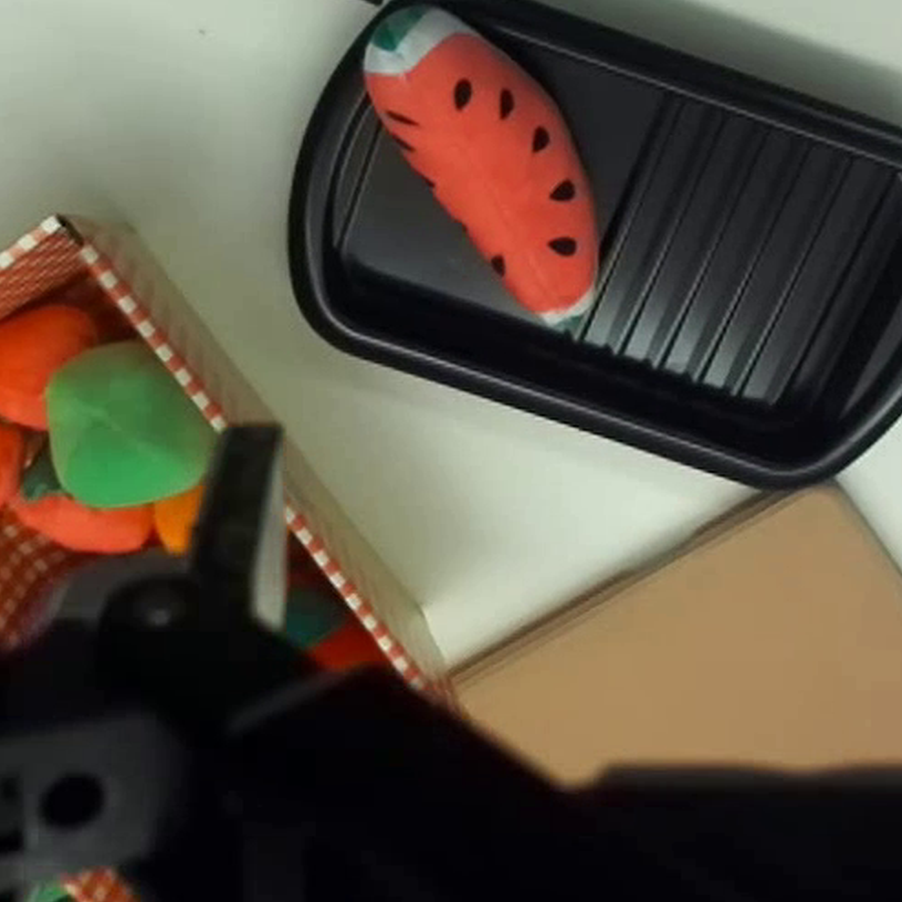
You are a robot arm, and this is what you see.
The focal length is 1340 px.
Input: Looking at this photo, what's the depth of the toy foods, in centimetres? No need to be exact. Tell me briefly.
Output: Depth: 48 cm.
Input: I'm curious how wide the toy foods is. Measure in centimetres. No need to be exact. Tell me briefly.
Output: 6 cm or so.
